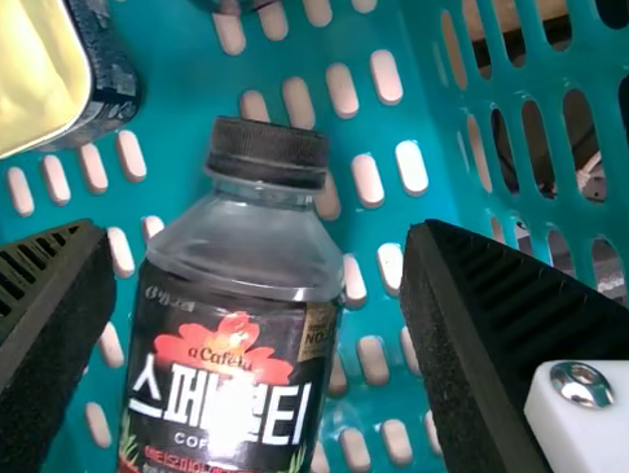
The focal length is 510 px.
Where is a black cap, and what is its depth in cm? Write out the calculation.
Position in the image: (249, 150)
Opposite edges: (209, 144), (327, 163)
Apparent size = √((327 − 209)² + (163 − 144)²) = 120 px
Real size ≈ 3.8 cm
Distance = focal length × real size / apparent size = 510 × 3.8 / 120 = 16.1 cm
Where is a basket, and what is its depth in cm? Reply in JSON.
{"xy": [366, 57], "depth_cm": 19.8}
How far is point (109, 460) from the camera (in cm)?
22.8
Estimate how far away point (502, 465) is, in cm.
6.1
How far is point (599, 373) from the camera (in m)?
0.064
